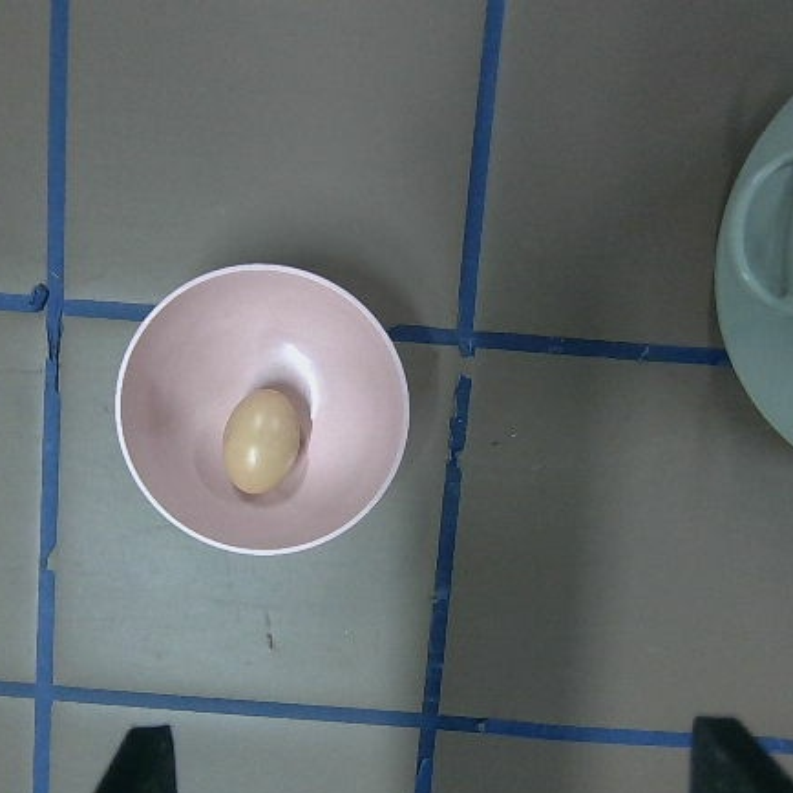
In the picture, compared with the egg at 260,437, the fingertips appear lower.
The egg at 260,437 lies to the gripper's left.
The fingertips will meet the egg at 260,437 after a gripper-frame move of 6.8 cm to the left, 2.7 cm up and 30.7 cm forward.
